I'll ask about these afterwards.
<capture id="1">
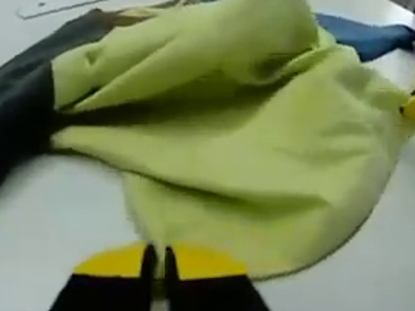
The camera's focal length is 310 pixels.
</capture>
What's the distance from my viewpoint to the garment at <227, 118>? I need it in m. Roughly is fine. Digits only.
0.18
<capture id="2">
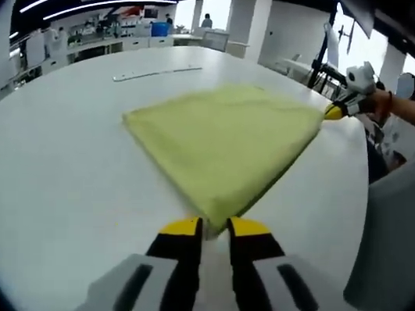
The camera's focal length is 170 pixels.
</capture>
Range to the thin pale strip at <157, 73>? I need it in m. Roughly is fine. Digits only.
0.43
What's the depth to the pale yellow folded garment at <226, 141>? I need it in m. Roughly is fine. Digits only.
0.22
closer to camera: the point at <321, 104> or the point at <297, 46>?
point at <321, 104>
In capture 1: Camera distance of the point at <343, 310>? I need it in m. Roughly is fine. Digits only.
0.12
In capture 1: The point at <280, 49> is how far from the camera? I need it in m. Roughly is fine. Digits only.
0.19
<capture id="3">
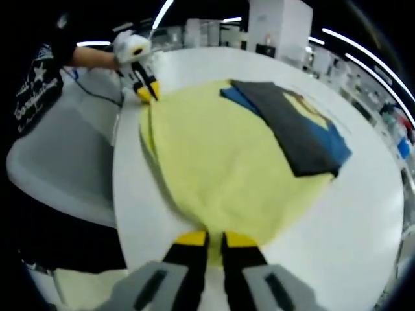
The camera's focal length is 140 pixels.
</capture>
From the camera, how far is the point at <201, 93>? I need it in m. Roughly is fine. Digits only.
0.28
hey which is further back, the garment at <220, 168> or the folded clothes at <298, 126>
folded clothes
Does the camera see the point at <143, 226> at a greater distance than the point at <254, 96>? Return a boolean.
false
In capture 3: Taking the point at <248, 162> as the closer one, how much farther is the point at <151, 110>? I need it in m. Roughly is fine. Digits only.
0.08
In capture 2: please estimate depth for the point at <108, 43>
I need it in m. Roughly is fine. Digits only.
1.59
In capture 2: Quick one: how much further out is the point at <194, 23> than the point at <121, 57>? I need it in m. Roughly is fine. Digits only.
4.05
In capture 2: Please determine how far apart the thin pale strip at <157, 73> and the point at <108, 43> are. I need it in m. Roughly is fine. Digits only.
2.14
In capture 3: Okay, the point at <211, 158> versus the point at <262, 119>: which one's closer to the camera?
point at <211, 158>
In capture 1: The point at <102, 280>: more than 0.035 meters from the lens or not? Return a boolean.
true
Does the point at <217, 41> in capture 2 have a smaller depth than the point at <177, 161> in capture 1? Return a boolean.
false
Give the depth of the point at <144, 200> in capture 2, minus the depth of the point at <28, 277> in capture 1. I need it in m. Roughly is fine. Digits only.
0.03
